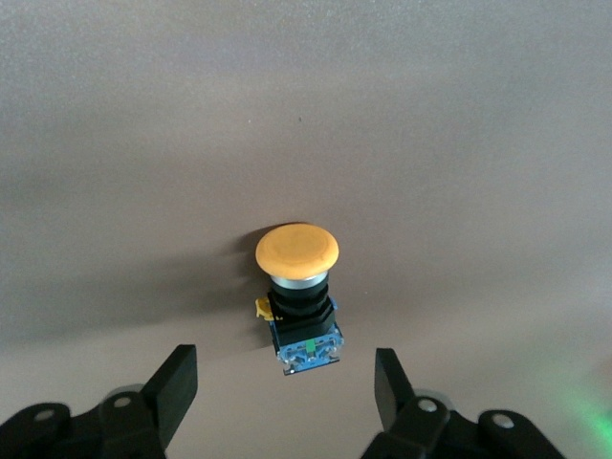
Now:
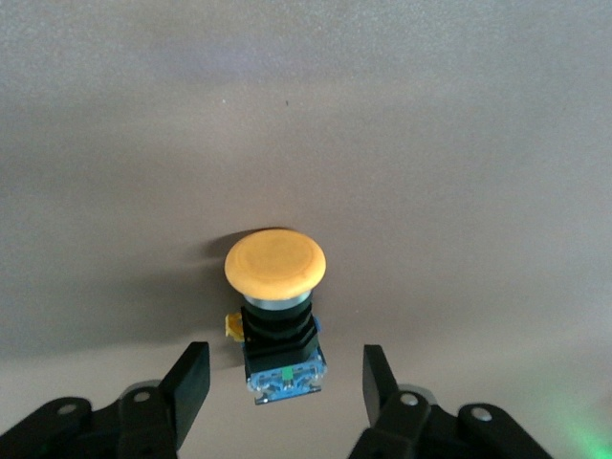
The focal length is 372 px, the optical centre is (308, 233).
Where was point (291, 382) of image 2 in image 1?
[313, 354]
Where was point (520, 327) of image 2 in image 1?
[512, 301]
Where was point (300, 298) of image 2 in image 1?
[319, 278]
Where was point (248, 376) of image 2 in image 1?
[277, 349]
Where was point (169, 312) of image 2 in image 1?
[208, 298]
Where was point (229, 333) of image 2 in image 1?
[259, 313]
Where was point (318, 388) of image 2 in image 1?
[337, 359]
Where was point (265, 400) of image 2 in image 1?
[292, 371]
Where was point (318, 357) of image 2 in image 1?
[336, 330]
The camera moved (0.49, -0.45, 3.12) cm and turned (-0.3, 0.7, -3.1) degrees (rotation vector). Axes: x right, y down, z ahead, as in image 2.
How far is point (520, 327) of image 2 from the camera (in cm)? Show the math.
Same point in image 1: (512, 301)
Lens distortion: small
Corrected for the turn = (512, 301) rotated by (0.3, -0.7, 3.1) degrees = (502, 309)
Shift in x = 502 − 520 = -18 px
Pixels from centre = 502 − 308 = 194 px
Depth = (focal length × move right − pixels from centre × move ahead) ÷ shift = (372 × 0.49 − 194 × 3.12) ÷ (-18) = (182.28 − 605.28) ÷ (-18) = -423 ÷ (-18) = 23.5 cm
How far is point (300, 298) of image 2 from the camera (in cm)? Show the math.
Same point in image 1: (319, 278)
Lens distortion: small
Corrected for the turn = (319, 278) rotated by (0.3, -0.7, 3.1) degrees = (312, 276)
Shift in y = 276 − 298 = -22 px
Pixels from centre = 276 − 233 = 43 px
Depth = (focal length × move down − pixels from centre × move ahead) ÷ shift = (372 × (-0.45) − 43 × 3.12) ÷ (-22) = (-167.4 − 134.16) ÷ (-22) = -301.56 ÷ (-22) = 13.7 cm
